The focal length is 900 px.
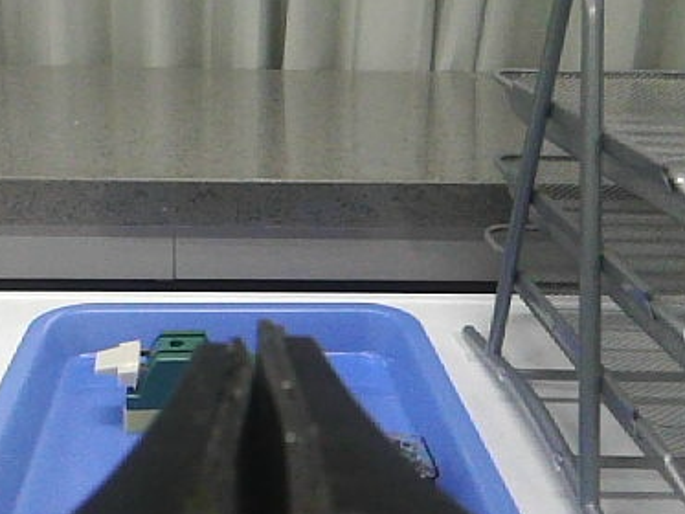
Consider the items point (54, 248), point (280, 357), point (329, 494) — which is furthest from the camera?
point (54, 248)

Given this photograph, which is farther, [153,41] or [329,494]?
[153,41]

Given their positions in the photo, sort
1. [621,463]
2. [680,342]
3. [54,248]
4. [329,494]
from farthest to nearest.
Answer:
[54,248]
[621,463]
[680,342]
[329,494]

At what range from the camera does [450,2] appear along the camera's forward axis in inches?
49.74

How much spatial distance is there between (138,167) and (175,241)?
6.8cm

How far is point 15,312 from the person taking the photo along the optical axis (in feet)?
2.19

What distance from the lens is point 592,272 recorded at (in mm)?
450

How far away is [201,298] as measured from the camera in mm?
711

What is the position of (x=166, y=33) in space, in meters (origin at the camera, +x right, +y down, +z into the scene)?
(-0.242, -0.308, 1.210)

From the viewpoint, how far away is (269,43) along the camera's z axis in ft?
4.13

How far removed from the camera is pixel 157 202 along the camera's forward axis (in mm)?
698

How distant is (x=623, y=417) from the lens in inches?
17.34

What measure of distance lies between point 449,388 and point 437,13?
857mm

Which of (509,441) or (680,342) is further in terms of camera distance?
(509,441)

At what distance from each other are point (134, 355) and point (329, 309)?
15.7 centimetres

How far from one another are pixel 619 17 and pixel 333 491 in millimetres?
1339

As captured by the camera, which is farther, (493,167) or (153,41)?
(153,41)

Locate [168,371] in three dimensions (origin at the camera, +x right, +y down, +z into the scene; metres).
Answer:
(-0.099, 0.065, 0.509)

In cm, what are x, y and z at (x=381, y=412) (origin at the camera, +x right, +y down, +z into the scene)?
(2.3, 9.3, 55.9)

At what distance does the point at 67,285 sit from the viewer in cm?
71.9

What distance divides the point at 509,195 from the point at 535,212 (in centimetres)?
16.0

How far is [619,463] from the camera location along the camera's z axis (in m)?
0.51

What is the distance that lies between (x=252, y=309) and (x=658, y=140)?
29.9 cm
